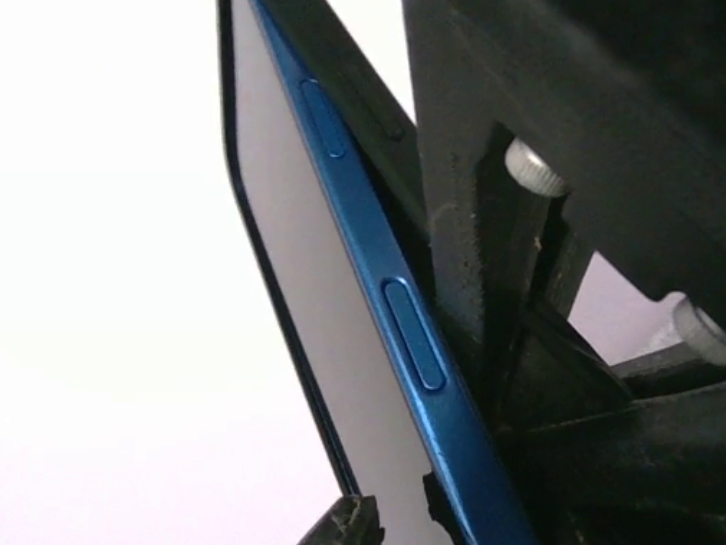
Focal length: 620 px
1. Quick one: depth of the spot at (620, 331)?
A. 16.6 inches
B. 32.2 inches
A. 16.6 inches
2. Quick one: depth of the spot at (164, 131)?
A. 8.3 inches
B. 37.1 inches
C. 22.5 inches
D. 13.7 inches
D. 13.7 inches
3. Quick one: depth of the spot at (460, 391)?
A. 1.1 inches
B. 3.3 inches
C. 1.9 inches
B. 3.3 inches
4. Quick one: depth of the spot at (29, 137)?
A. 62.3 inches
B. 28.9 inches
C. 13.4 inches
C. 13.4 inches
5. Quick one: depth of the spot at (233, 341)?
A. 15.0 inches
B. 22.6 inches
A. 15.0 inches
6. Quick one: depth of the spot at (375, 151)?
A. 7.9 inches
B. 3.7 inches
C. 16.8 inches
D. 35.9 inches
B. 3.7 inches
